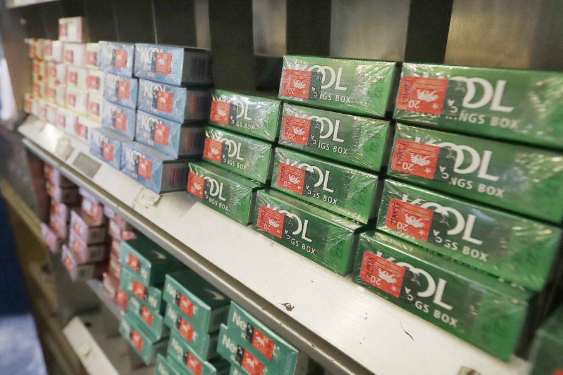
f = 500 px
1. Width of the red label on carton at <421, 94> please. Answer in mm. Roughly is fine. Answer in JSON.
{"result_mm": 14}
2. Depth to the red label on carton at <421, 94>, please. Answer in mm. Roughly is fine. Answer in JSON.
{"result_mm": 146}
